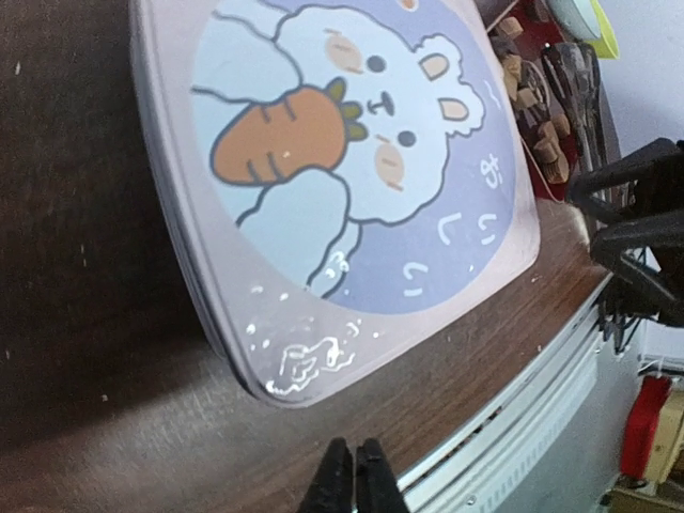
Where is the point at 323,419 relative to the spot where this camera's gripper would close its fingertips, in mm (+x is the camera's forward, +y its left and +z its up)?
(91, 16, -30)

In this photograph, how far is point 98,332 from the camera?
12.5 cm

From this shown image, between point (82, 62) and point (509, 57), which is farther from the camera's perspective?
point (509, 57)

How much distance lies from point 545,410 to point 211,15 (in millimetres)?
407

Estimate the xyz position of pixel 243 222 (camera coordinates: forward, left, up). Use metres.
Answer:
(0.103, 0.032, 0.013)

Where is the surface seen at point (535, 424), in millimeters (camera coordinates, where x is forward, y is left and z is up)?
(308, -187, -159)

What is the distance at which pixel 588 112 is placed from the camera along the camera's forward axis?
291mm

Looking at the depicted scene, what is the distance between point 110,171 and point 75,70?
2.16 inches

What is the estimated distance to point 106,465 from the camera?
0.400ft

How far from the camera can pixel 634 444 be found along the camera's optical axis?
1.748 ft

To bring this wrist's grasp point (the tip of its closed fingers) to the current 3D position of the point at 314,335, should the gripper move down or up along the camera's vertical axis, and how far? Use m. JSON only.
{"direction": "up", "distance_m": 0.031}

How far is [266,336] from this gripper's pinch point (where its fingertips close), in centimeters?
4.4

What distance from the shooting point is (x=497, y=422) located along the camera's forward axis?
10.67 inches

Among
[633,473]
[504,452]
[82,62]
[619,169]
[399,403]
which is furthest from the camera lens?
[633,473]

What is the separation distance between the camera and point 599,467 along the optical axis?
46.9cm

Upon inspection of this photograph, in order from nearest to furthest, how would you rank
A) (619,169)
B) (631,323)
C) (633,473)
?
(619,169) → (631,323) → (633,473)

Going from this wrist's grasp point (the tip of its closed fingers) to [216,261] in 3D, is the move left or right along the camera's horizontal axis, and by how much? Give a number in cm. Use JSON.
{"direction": "left", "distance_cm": 4.0}

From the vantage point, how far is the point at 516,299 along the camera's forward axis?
0.28 metres

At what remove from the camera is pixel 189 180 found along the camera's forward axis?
93 mm

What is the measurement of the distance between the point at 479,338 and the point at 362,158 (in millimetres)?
183

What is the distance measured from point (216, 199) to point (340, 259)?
0.04m

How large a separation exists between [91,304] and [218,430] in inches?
3.25

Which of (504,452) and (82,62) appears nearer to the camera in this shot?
(82,62)

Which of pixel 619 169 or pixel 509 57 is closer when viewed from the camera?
pixel 619 169

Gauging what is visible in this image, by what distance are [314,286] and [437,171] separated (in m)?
0.07

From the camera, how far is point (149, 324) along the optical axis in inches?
5.41

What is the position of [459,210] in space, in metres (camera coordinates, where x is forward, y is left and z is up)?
(0.149, -0.046, 0.025)
